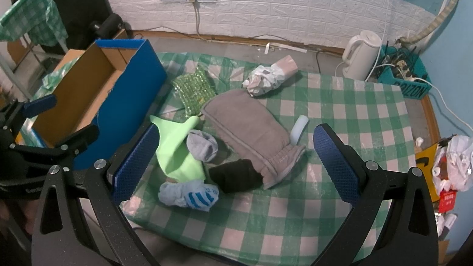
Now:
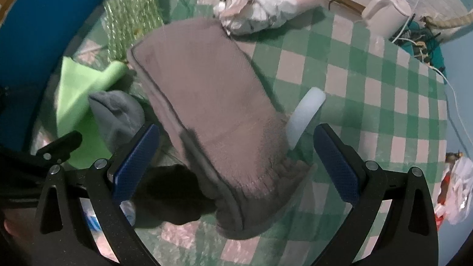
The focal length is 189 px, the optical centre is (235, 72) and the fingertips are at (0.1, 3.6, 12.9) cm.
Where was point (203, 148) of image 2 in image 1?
[252, 146]
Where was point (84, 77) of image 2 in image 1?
[171, 126]
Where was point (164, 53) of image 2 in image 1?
[222, 109]
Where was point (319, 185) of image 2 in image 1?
[315, 165]
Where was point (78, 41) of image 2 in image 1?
[157, 106]
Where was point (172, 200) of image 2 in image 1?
[241, 174]
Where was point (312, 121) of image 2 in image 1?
[303, 132]
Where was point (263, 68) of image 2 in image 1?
[272, 111]
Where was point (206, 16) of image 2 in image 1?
[237, 87]
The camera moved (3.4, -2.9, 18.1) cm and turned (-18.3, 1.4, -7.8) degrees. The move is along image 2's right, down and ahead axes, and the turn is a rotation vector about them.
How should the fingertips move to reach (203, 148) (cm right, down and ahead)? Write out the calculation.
In image 1: (252, 146)
Lens distortion: small
With the camera's turn undone = (252, 146) rotated by (18.3, -1.4, 7.8) degrees = (241, 83)
Parallax in y = 83 - 148 = -65 px
Pixels from centre = 83 - 72 = 11 px
Depth = (focal length · move down - pixels from centre · move ahead) / parallax = (189 · (-2.9) - 11 · 18.1) / (-65) = (-548.1 - 199.1) / (-65) = -747.2 / (-65) = 11.5 cm
Right of the camera ≈ -2.1 cm
Down from the camera ≈ 5.0 cm
From the fingertips = (right, down, depth) - fingertips = (-2.1, 5.0, 11.5) - (0.1, 3.6, 12.9) = (-2.2, 1.4, -1.4) cm
Between the fingers? maybe
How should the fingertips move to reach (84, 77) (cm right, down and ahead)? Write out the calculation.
In image 1: (171, 126)
Lens distortion: too large to triangulate
Estimated depth ≈ 16.5 cm
Right of the camera ≈ -17.3 cm
Down from the camera ≈ 0.5 cm
From the fingertips = (right, down, depth) - fingertips = (-17.3, 0.5, 16.5) - (0.1, 3.6, 12.9) = (-17.4, -3.1, 3.6) cm
Between the fingers? no
